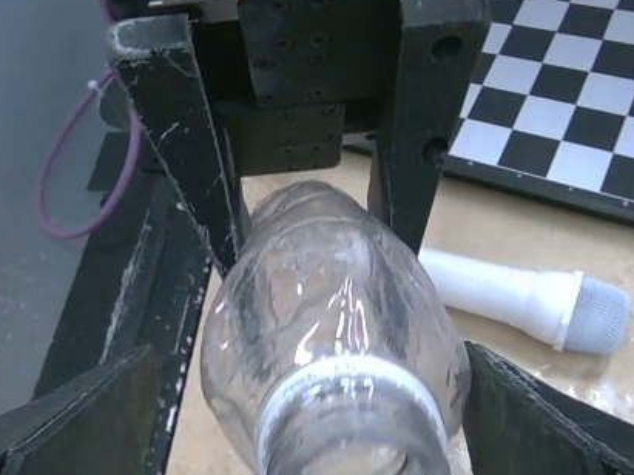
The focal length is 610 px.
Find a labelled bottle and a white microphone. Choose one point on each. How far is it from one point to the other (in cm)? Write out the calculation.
Labelled bottle: pixel (337, 361), depth ≈ 9.9 cm
White microphone: pixel (569, 310), depth ≈ 34.5 cm
Gap across the image ≈ 14.4 cm
Depth gap = 34.5 - 9.9 = 24.6 cm
Total distance = sqrt(gap across the image^2 + depth gap^2) = sqrt(14.4^2 + 24.6^2) = 28.5 cm
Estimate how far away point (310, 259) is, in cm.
12.5
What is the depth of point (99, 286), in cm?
46.9
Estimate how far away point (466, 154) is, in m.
0.442
